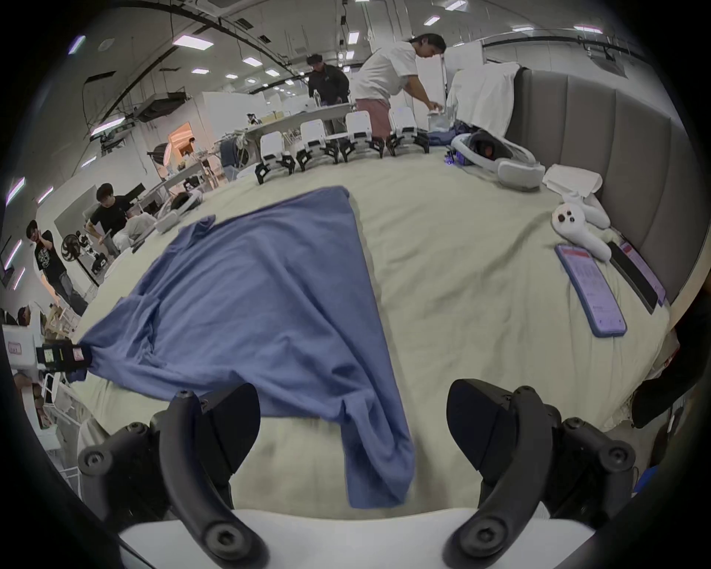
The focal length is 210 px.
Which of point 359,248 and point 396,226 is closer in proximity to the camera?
point 359,248

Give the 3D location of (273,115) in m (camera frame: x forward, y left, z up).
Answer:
(5.215, 2.781, 5.708)

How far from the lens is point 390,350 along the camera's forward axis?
0.177m

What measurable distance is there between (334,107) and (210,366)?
2367mm

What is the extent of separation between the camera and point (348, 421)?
136 mm

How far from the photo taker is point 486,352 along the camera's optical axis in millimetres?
156

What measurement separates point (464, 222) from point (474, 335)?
19.9 centimetres

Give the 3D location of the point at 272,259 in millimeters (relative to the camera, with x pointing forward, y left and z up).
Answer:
(285, 120, 36)

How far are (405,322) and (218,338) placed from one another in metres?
0.211

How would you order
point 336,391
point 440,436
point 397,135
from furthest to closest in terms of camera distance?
point 397,135, point 336,391, point 440,436

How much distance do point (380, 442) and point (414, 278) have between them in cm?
16.9

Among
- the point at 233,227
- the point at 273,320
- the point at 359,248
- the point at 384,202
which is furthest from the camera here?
the point at 233,227

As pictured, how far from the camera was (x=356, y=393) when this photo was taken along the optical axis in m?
0.149

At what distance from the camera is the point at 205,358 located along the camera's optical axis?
0.189m

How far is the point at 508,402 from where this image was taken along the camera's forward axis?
0.057m

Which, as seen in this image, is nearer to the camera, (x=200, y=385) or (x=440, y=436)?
(x=440, y=436)

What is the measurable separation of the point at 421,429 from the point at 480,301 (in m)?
0.138

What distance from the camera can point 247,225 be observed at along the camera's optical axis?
398 mm

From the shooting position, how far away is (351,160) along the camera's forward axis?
0.670 m

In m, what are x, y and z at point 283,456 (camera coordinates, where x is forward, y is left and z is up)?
(0.122, 0.057, -0.134)

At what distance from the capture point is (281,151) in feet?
2.171

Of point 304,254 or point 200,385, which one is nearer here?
point 200,385

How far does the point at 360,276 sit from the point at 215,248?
32.7 cm
